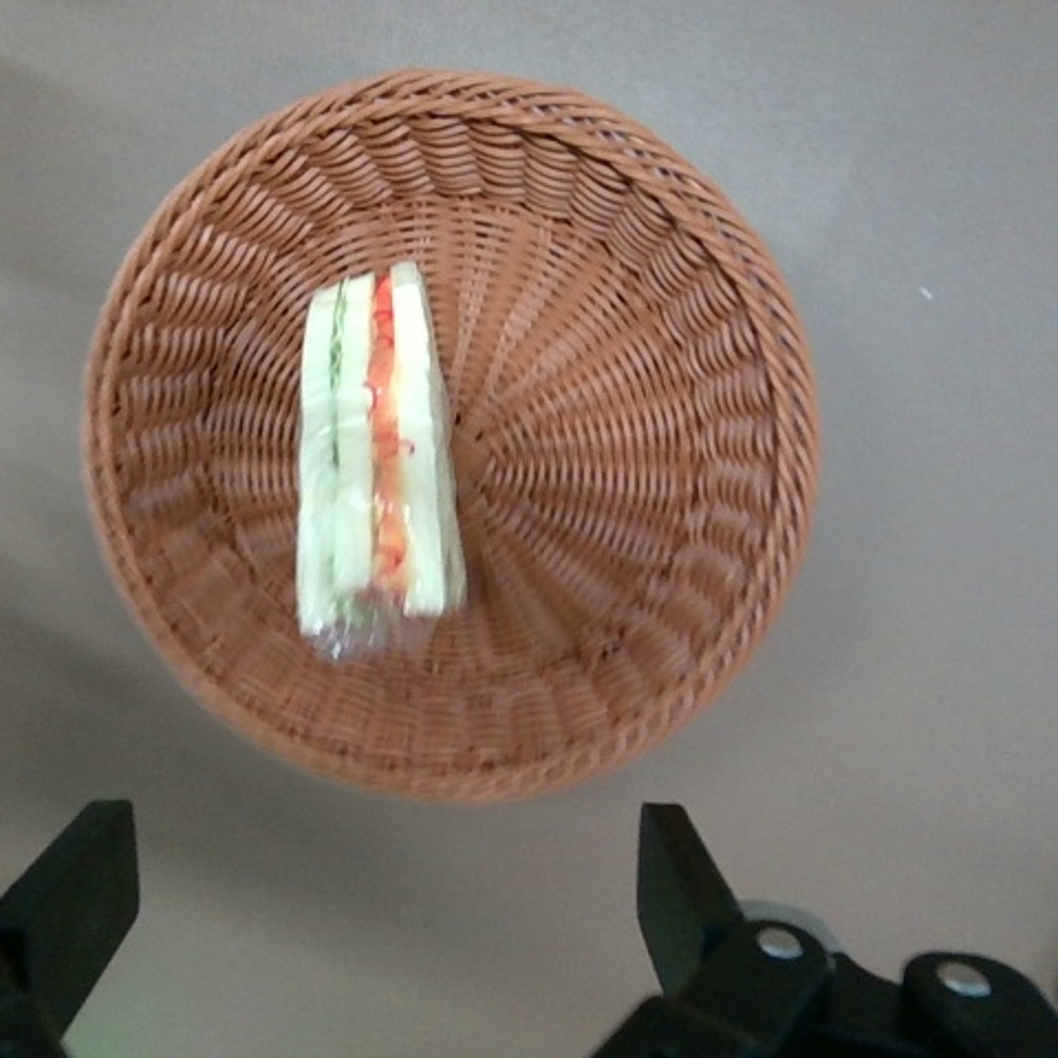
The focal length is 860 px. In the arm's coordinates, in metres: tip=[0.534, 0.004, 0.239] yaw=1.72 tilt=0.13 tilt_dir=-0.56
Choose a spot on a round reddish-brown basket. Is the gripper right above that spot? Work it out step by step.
Round reddish-brown basket: pixel (624, 358)
Where the gripper would land: (455, 585)
Offset right in the picture: about 0.065 m
Offset up in the picture: about 0.072 m
Picture right, in the arm's axes = (cos(yaw), sin(yaw)) = (cos(1.72), sin(1.72)) = (-0.149, 0.989)
Picture up, in the arm's axes = (-sin(yaw), cos(yaw)) = (-0.989, -0.149)
Move = offset right * picture right + offset up * picture up = 0.065 * (-0.149, 0.989) + 0.072 * (-0.989, -0.149) = (-0.081, 0.054) m
Target = tip + move = (0.534, 0.004) + (-0.081, 0.054) = (0.453, 0.058) m
Length of the move = sqrt((-0.081)^2 + 0.054^2) = 0.097 m
Lined up (within 0.02 m)? 0.097 >= 0.02, so no
